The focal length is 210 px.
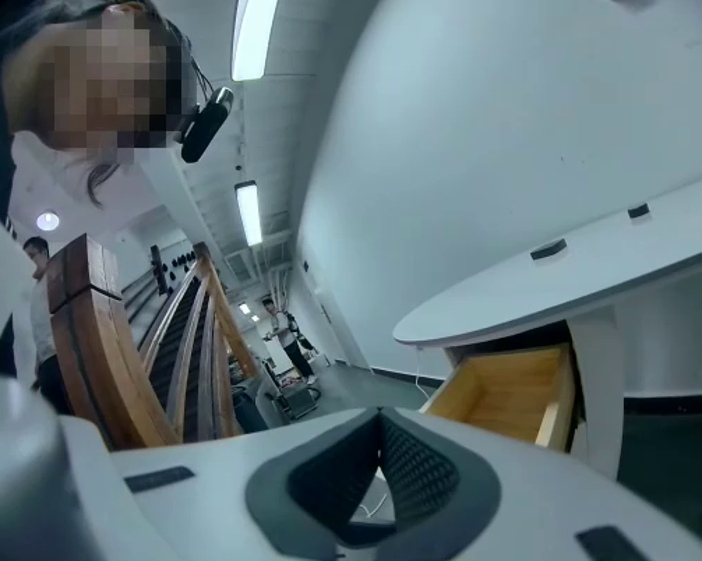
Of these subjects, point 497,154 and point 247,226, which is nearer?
point 497,154

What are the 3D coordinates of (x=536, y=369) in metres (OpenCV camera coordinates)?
(0.340, 0.159, 0.280)

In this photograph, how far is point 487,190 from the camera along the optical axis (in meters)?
0.703

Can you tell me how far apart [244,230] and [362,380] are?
2.348 metres

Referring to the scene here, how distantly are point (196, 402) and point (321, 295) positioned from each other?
7.725 ft

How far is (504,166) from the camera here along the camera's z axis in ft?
1.994

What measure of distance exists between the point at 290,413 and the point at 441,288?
7.323 ft

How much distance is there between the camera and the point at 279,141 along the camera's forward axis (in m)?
1.932

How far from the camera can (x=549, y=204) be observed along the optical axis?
1.679 ft

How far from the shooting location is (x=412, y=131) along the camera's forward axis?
2.963ft

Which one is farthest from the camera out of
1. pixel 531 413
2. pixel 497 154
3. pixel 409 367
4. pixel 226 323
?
pixel 226 323

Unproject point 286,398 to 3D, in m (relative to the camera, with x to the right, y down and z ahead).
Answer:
(-0.783, 1.352, 2.230)

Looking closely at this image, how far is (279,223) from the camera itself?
10.612 feet

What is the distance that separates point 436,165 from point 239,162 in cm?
199.2

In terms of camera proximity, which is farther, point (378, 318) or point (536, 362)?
point (378, 318)

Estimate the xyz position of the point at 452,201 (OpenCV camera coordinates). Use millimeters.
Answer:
(449, -367, 869)

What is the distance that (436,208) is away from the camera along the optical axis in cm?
96.5

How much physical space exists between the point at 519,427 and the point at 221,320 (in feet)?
8.631

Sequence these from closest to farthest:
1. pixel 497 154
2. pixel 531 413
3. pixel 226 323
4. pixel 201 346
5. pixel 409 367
1. pixel 531 413
2. pixel 497 154
3. pixel 201 346
4. pixel 409 367
5. pixel 226 323

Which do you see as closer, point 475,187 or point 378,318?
point 475,187

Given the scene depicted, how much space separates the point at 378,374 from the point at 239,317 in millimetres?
3147

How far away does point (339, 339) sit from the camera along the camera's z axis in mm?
3201

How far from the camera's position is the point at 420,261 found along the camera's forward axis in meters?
1.193
